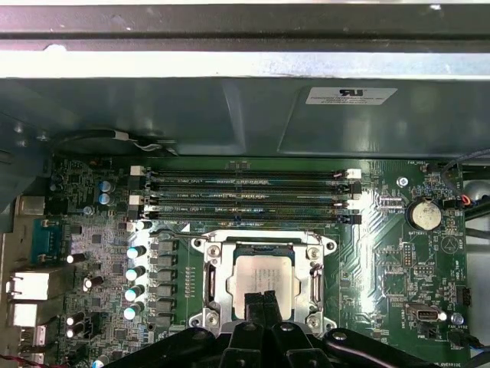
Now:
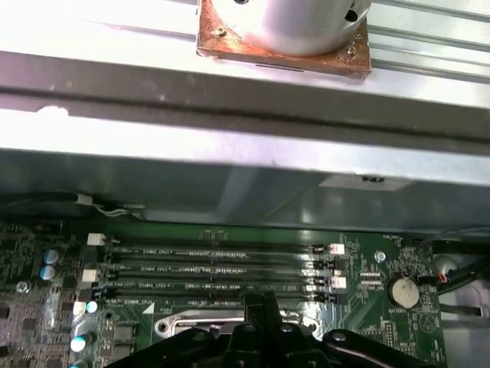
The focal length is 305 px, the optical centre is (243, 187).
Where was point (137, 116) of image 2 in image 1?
[113, 45]
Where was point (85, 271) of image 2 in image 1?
[131, 196]
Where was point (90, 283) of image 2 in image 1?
[136, 206]
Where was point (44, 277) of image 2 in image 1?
[102, 203]
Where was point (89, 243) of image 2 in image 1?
[131, 174]
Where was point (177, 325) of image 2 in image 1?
[209, 242]
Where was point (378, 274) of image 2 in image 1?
[399, 198]
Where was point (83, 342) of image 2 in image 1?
[136, 252]
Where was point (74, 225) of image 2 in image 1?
[120, 160]
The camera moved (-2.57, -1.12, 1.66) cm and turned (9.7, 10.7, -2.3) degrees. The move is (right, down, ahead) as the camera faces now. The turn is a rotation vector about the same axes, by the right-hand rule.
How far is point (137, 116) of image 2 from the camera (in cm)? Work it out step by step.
In image 1: (113, 45)
Lens distortion: small
Corrected for the turn = (113, 45) rotated by (-9.7, -10.7, 2.3) degrees = (56, 87)
Parallax in x = 56 - 137 = -81 px
Pixels from centre = 56 - 243 = -187 px
Depth = (focal length * move right - pixels from centre * move ahead) / parallax = (305 * (-2.57) - (-187) * 1.66) / (-81) = (-783.85 - (-310.42)) / (-81) = -473.43 / (-81) = 5.8 cm
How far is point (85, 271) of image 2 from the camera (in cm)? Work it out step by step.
In image 1: (131, 196)
Lens distortion: small
Corrected for the turn = (131, 196) rotated by (-9.7, -10.7, 2.3) degrees = (56, 246)
Parallax in x = 56 - 85 = -29 px
Pixels from centre = 56 - 243 = -187 px
Depth = (focal length * move right - pixels from centre * move ahead) / parallax = (305 * (-2.57) - (-187) * 1.66) / (-29) = (-783.85 - (-310.42)) / (-29) = -473.43 / (-29) = 16.3 cm
